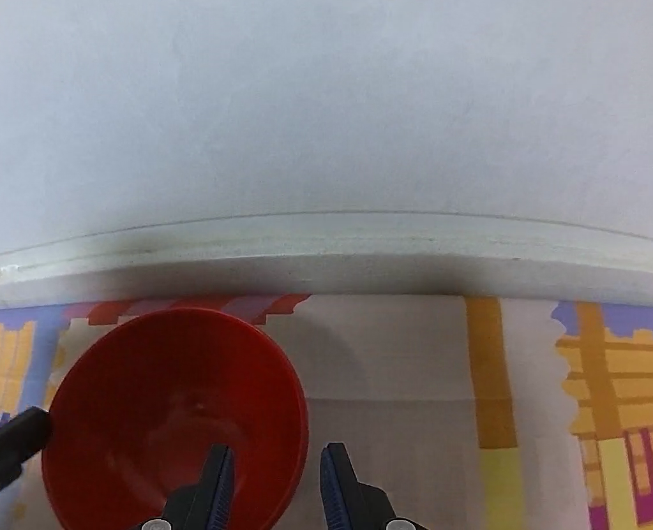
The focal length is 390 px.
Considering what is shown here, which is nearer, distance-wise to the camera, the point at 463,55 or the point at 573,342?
the point at 463,55

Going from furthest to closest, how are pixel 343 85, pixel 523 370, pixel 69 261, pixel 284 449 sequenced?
pixel 69 261
pixel 523 370
pixel 343 85
pixel 284 449

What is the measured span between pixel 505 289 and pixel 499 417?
8.3 cm

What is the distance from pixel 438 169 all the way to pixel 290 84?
0.087m

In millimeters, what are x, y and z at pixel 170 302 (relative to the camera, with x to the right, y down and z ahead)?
(-102, 22, 242)

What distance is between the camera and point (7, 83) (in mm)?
140

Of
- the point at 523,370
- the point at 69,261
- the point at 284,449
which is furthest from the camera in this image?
the point at 69,261

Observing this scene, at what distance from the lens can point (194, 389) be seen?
18.3cm

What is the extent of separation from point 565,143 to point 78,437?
29.1 cm

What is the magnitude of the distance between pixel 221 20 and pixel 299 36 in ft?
0.110

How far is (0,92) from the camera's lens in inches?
5.60

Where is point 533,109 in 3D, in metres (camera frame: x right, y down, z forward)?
(0.105, -0.084, 0.170)

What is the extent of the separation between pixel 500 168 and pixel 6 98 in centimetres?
26.7

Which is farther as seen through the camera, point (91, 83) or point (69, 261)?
point (69, 261)

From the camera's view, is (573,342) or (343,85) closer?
(343,85)

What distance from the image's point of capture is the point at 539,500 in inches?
6.40

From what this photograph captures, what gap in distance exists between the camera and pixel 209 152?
0.193 m

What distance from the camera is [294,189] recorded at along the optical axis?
21.3cm

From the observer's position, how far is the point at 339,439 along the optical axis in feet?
0.623

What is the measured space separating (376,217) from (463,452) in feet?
0.454

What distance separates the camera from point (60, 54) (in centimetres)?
13.8

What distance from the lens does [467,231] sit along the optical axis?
228 mm

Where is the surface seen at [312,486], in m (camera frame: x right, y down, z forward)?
(-0.005, 0.110, 0.174)
